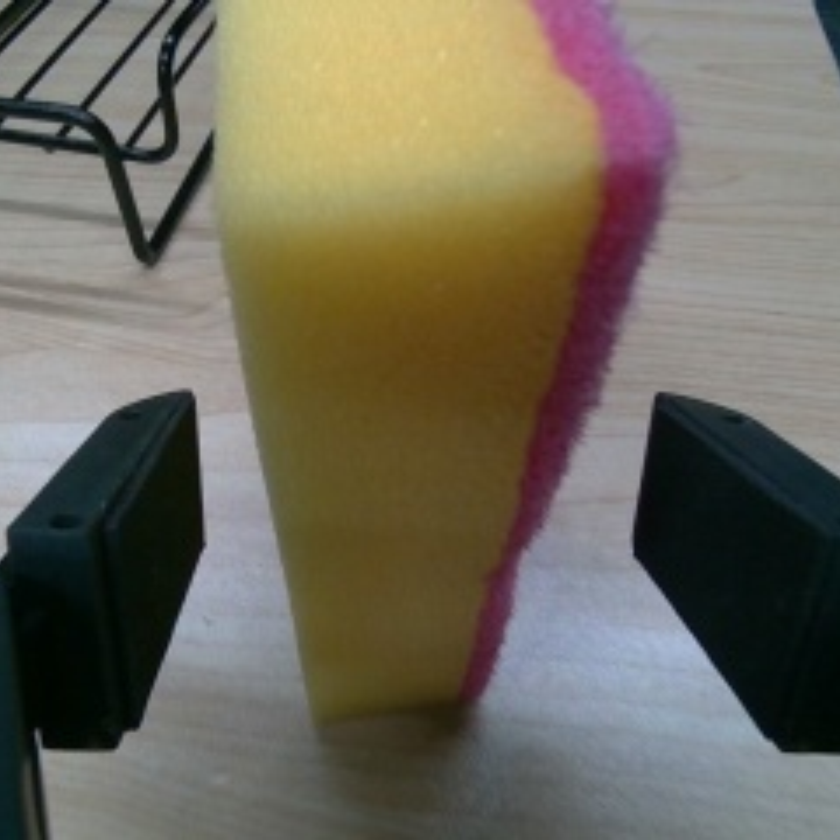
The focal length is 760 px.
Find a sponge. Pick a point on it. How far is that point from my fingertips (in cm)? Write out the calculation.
Where the fingertips would meet: at (419, 464), depth ≈ 11.2 cm
Sponge: at (446, 148), depth ≈ 5.0 cm
Ahead = object depth - fingertip depth = 5.0 - 11.2 = -6.2 cm
Right of the fingertips ≈ -0.3 cm
Down from the fingertips ≈ -2.4 cm
Distance = sqrt(ahead^2 + right^2 + down^2) = sqrt((-6.2)^2 + (-0.3)^2 + (-2.4)^2) = 6.7 cm
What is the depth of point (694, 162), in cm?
22.4
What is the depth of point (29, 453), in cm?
16.8
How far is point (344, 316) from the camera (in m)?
0.056
